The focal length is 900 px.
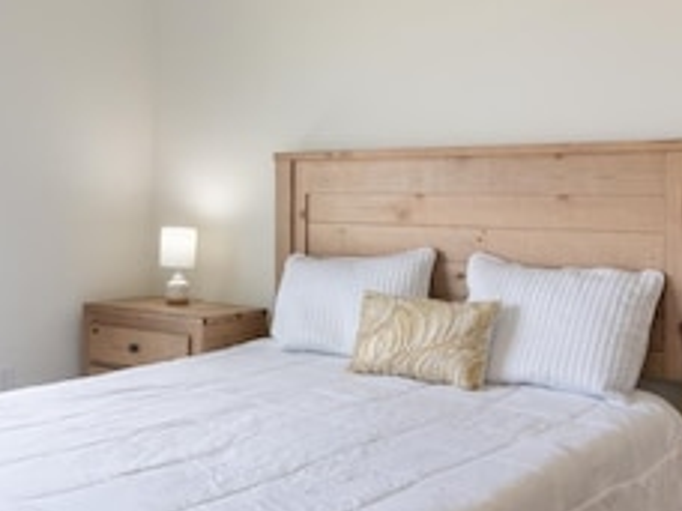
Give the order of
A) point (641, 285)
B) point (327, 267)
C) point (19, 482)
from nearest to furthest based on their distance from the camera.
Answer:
point (19, 482)
point (641, 285)
point (327, 267)

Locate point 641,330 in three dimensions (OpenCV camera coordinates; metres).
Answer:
(0.85, 0.21, 2.86)

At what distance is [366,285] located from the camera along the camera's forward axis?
3286 mm

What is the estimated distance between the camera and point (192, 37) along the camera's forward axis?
13.4 ft

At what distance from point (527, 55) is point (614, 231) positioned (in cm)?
69

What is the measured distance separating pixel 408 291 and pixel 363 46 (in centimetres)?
104

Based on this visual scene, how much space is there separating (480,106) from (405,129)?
12.3 inches

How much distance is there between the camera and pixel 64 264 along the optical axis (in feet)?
12.6

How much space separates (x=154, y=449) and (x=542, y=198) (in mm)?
1702

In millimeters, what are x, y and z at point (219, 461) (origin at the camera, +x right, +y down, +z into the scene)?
(-272, 444, 1966)

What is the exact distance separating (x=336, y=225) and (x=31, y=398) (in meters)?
1.55

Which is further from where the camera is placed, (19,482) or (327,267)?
(327,267)

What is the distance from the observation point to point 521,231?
3.21 meters

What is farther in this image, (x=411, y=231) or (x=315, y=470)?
(x=411, y=231)

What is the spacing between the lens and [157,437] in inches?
83.4

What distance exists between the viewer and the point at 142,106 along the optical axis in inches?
165

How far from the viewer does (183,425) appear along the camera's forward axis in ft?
7.34

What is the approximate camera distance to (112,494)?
1714mm

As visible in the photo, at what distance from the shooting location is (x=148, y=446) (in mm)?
2042

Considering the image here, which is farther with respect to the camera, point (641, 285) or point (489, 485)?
point (641, 285)

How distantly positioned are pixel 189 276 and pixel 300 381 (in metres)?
1.49

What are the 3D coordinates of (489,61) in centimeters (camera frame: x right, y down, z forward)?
(51, -71, 333)

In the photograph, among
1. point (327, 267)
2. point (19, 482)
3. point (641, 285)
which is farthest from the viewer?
point (327, 267)
